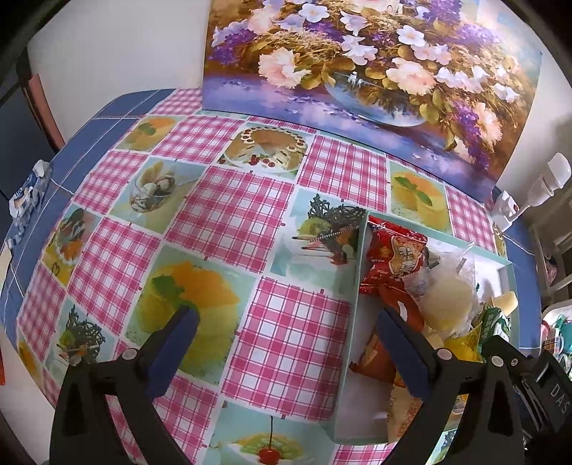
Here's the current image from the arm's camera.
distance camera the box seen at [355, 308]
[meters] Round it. 0.17
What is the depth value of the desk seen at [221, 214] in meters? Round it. 0.24
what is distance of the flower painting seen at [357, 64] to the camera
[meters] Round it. 0.23
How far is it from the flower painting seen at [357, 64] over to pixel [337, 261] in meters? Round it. 0.29
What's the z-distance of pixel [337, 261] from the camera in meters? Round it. 0.23
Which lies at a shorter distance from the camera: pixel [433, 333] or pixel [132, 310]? pixel [433, 333]
